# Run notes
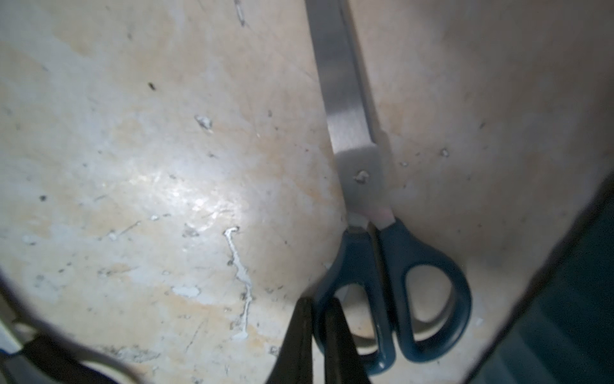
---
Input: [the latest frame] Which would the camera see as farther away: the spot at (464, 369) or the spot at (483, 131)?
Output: the spot at (464, 369)
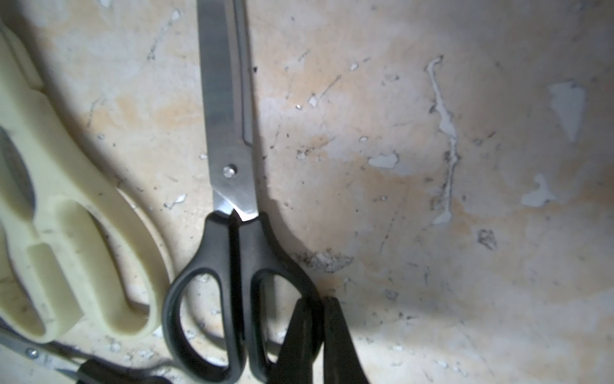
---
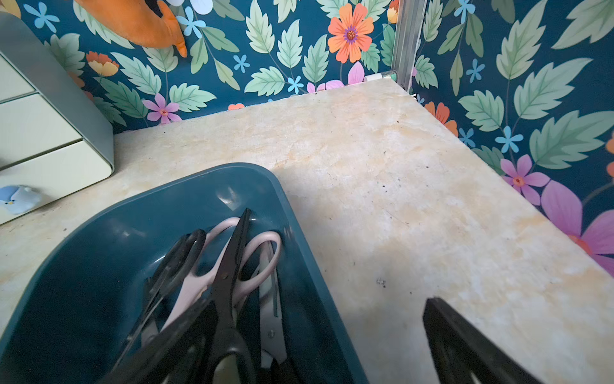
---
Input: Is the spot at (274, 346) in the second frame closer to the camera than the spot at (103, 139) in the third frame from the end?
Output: no
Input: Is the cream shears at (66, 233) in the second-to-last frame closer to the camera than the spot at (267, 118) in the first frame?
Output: no
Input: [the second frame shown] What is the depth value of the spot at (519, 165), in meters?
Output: 0.074 m
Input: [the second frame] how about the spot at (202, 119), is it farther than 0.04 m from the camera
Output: yes
